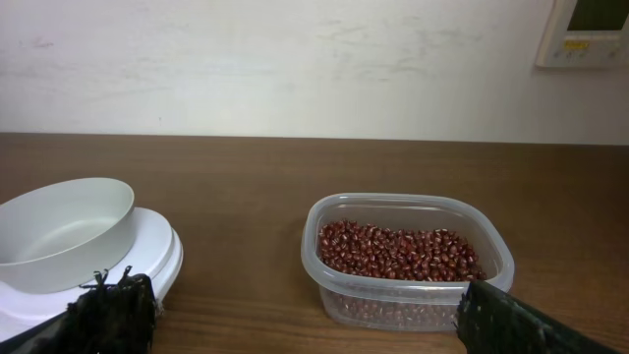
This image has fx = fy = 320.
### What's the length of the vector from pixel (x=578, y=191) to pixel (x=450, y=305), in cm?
Close to 38.3 cm.

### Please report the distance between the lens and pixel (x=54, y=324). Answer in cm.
About 6.3 cm.

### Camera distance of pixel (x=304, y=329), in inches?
It's about 10.7 in away.

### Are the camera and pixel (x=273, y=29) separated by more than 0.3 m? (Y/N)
Y.

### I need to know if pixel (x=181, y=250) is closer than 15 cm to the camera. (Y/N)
N.

